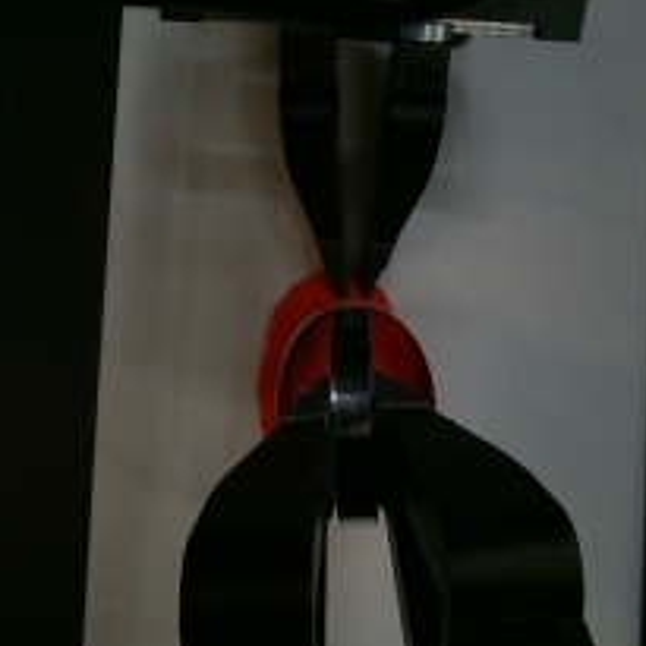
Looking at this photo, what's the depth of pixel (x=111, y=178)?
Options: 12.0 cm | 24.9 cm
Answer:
24.9 cm
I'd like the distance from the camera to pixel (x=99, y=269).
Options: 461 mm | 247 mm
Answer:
247 mm
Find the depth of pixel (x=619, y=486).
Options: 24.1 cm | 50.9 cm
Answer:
24.1 cm
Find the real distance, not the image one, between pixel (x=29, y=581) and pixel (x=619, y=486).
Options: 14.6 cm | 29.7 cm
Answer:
29.7 cm
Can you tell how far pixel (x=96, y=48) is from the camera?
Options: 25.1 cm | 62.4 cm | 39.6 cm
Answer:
25.1 cm
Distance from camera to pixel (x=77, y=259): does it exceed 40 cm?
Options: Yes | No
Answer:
No
